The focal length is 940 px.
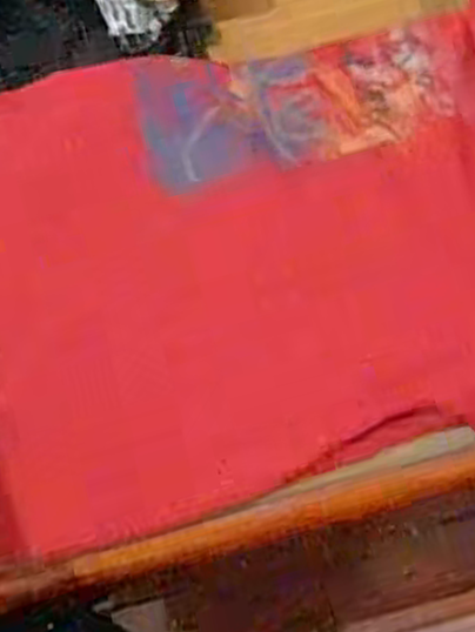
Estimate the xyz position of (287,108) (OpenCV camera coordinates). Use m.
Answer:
(0.033, -0.140, 0.624)

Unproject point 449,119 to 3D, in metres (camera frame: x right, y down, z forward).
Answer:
(0.140, -0.129, 0.603)

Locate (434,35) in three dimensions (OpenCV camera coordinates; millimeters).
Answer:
(134, -190, 617)

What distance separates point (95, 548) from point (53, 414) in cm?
8.3

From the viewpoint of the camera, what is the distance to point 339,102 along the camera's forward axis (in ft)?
2.039

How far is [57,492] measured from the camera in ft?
1.948

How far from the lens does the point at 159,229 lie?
61.0 centimetres

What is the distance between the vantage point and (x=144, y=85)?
60.8 centimetres

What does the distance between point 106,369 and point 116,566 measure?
117mm

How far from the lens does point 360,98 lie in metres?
0.621

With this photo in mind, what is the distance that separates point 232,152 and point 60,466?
222 millimetres

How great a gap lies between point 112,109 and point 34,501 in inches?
9.62

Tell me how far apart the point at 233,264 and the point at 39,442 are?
0.522 feet

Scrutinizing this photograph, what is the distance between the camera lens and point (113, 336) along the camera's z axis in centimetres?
60.9

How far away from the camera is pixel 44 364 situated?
1.949 ft

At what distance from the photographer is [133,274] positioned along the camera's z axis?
1.999 ft

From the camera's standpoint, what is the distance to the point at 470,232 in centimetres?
59.1

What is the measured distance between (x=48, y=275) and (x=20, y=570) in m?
0.170
